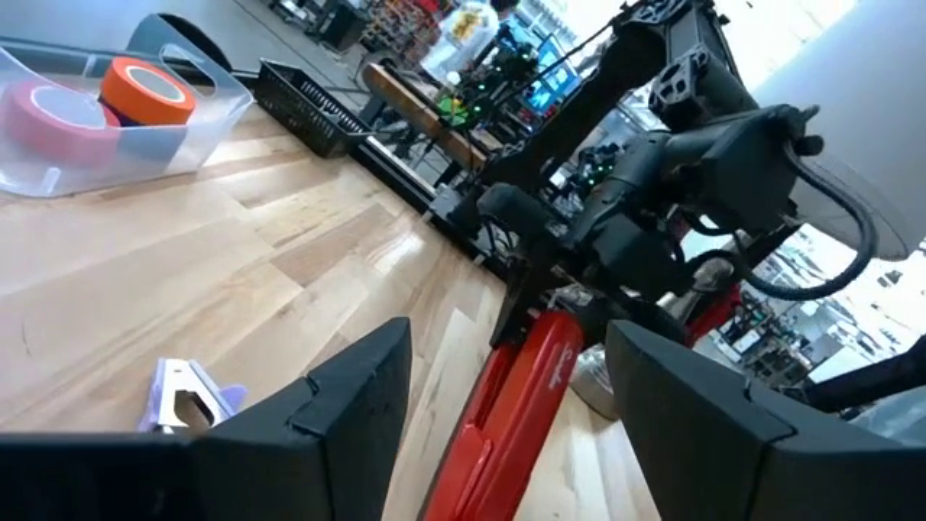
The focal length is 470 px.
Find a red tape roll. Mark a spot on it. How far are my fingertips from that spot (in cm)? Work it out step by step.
Where the fingertips would meet: pixel (509, 346), depth: about 11.0 cm
Red tape roll: pixel (60, 122), depth: about 26.0 cm
Forward = object depth - fingertip depth = 26.0 - 11.0 = 15.0 cm
Right of the fingertips: about -23.8 cm
Down from the fingertips: about -9.9 cm
Distance = sqrt(forward^2 + right^2 + down^2) = sqrt(15.0^2 + (-23.8)^2 + (-9.9)^2) = 29.8 cm
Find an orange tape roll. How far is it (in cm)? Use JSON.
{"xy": [149, 99], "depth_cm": 35.9}
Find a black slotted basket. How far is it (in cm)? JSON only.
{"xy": [291, 94], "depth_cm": 62.6}
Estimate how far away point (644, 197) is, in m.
0.333
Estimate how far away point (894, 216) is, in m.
0.419
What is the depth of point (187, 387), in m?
0.245
